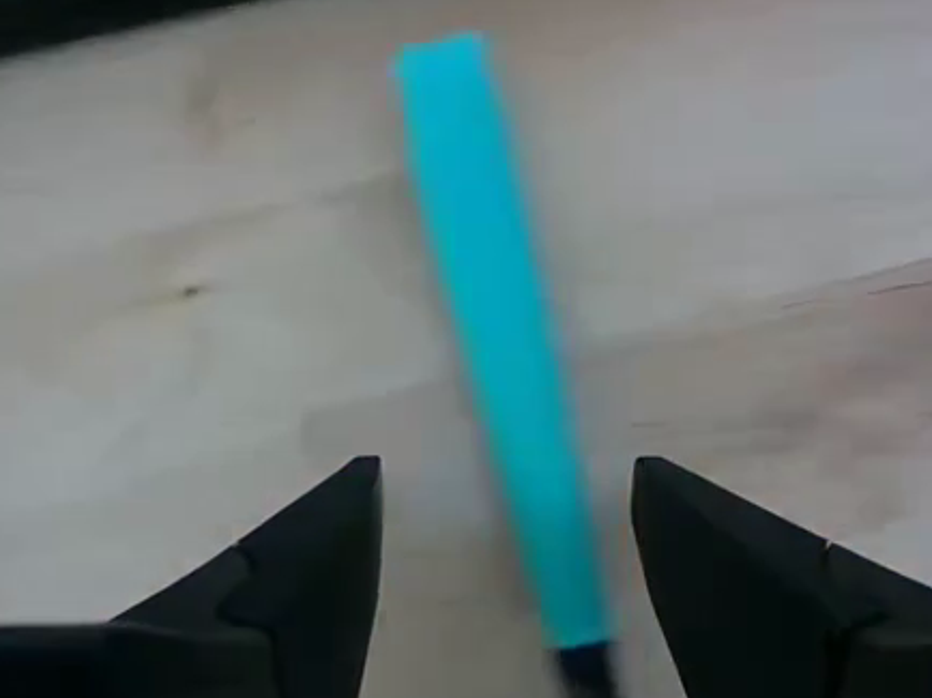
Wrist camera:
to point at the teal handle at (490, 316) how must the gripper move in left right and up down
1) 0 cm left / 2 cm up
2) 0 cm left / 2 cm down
1
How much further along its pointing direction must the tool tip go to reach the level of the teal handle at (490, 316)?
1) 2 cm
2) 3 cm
1
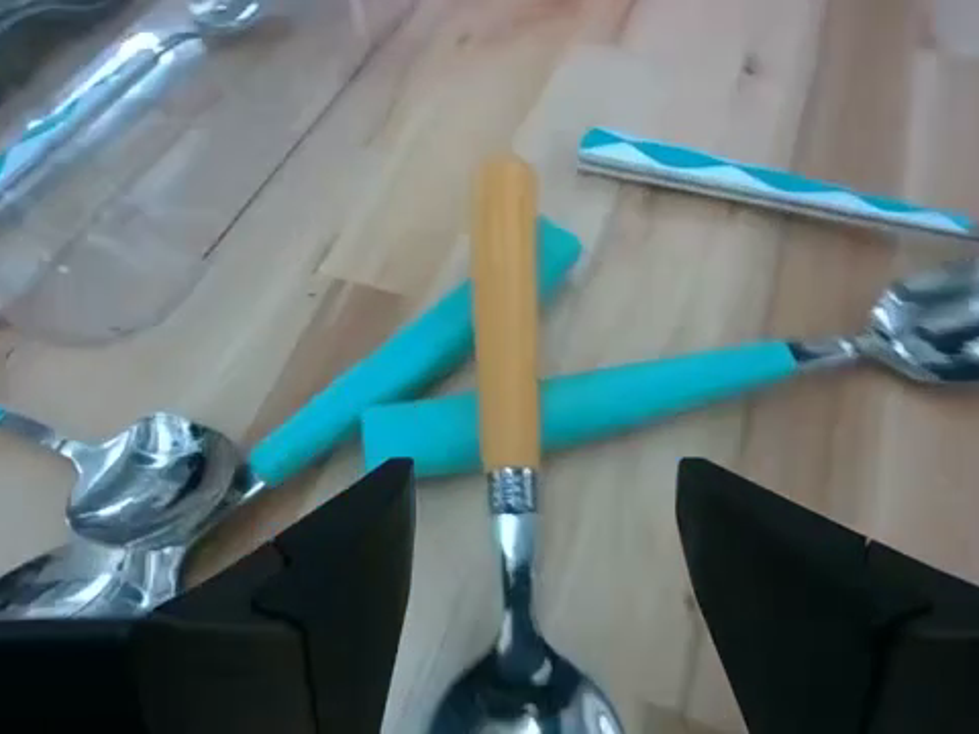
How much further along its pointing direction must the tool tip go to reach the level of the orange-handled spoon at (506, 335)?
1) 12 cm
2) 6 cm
2
